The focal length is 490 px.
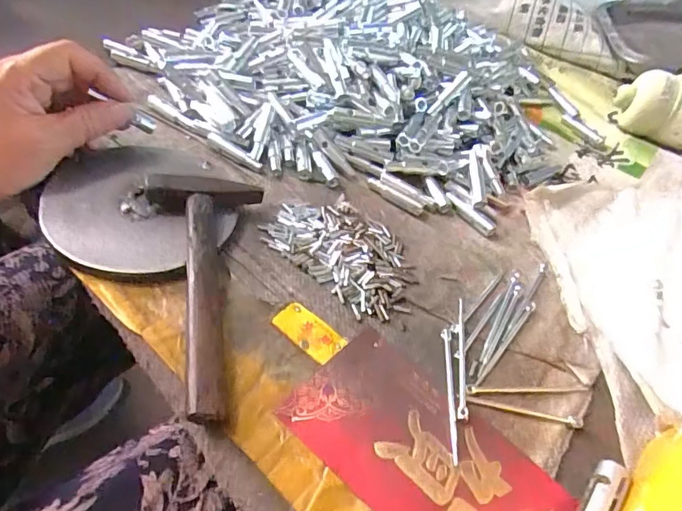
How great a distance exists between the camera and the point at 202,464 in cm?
37.5

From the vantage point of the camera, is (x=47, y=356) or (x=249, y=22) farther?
(x=249, y=22)

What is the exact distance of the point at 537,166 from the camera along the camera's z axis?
465 millimetres

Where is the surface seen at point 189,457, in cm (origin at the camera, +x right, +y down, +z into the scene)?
(-11.7, 15.5, 38.0)

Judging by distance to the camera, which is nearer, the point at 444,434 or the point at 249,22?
the point at 444,434

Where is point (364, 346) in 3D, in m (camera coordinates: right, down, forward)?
(0.015, 0.058, 0.316)

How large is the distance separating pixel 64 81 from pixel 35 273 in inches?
7.82

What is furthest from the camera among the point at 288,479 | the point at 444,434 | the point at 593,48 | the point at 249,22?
the point at 593,48

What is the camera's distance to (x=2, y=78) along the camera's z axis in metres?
0.31

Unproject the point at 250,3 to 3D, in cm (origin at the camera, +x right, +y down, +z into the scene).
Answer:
(-10.2, -28.3, 55.5)

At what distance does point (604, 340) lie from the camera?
1.146 feet

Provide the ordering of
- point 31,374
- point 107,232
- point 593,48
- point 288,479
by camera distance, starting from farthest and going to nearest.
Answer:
point 593,48 > point 31,374 > point 107,232 > point 288,479

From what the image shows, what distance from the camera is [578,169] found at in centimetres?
49.1

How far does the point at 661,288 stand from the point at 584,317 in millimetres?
76

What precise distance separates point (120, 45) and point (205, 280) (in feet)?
0.97

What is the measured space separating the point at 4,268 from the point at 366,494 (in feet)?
1.30

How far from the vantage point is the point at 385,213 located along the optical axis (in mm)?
402

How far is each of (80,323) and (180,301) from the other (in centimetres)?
20.5

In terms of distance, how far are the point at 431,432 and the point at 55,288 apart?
1.196 ft

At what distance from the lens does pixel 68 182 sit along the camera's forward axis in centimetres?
34.2

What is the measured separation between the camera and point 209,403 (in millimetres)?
251

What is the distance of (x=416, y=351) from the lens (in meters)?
0.32

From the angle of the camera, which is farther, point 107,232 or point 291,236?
point 291,236
